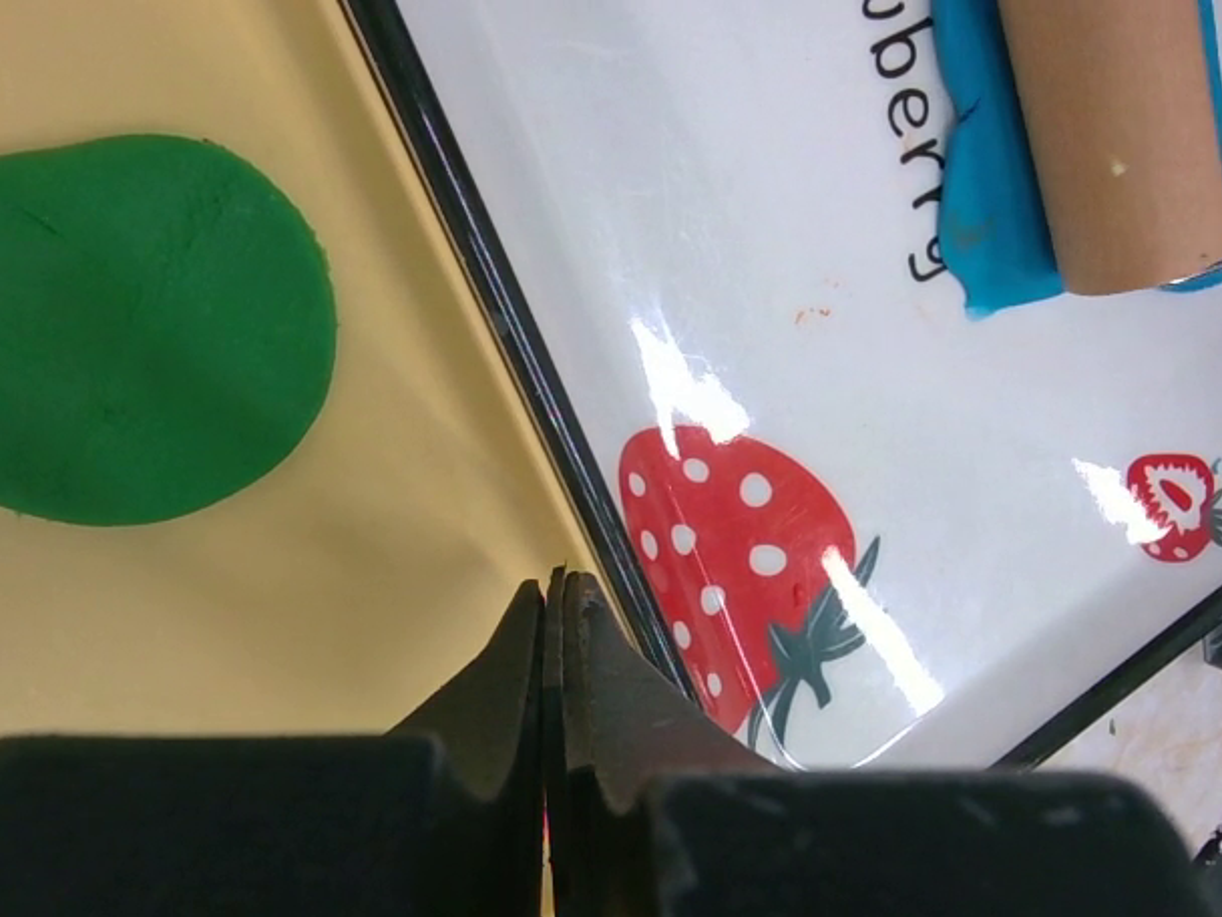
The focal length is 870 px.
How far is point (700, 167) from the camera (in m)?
0.163
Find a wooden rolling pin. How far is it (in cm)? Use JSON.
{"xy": [1112, 71], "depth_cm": 16.5}
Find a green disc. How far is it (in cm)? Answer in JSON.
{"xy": [99, 300], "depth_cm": 13.0}
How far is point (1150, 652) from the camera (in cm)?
23.6
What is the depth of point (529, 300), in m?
0.155
